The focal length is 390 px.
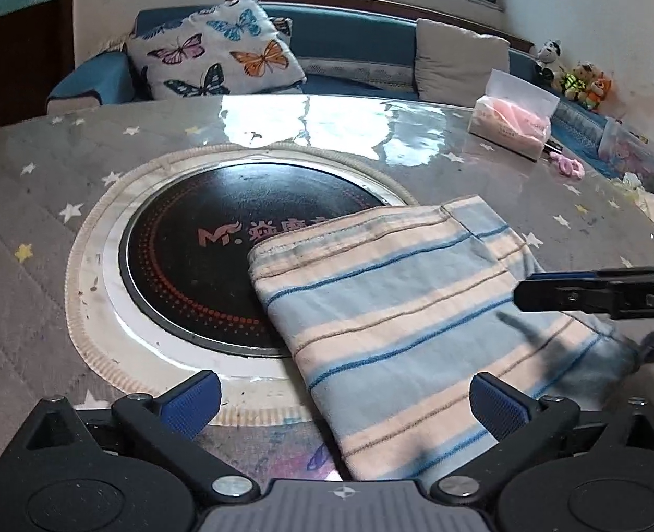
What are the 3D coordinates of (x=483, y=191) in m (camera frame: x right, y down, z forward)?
(0.176, -0.085, 0.410)

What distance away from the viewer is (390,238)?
274mm

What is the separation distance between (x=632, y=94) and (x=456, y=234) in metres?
2.196

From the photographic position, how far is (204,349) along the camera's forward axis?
8.60 inches

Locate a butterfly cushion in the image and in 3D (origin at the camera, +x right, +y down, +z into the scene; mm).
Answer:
(218, 49), at (-425, -834, 1291)

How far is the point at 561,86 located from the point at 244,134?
2290 millimetres

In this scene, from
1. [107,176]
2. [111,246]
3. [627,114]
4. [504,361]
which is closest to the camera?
[504,361]

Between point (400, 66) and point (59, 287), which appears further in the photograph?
point (400, 66)

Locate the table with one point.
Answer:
(4, 238)

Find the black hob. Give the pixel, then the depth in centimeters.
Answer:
[208,270], 26.8 centimeters

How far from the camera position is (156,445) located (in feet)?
0.236

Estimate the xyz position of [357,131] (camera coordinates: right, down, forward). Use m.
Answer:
(0.038, -0.175, 0.483)

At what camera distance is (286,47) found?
4.727 feet

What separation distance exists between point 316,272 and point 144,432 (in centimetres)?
18.3

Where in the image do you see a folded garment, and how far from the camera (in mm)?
(410,310), 237 mm

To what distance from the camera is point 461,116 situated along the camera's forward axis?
2.027 feet

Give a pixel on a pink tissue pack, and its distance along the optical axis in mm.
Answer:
(512,122), 514 mm

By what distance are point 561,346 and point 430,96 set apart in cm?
187.7

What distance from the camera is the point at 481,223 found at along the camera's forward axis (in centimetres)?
29.9

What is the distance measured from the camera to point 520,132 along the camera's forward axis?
0.510 meters

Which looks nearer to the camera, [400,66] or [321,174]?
[321,174]

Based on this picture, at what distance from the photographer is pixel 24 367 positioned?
0.590 feet
